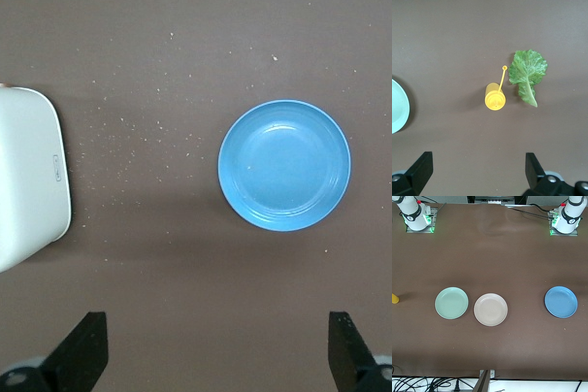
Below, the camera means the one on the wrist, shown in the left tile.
the toaster located at (12, 178) side-to-side offset from the jaws (cm; count right as positive): -25.2
the blue plate located at (285, 165) vertical offset from gripper line, end-effector frame (cm; count down as positive): -4.5
Camera frame vertical offset sign from the gripper's centerline for the toaster located at (12, 178): up
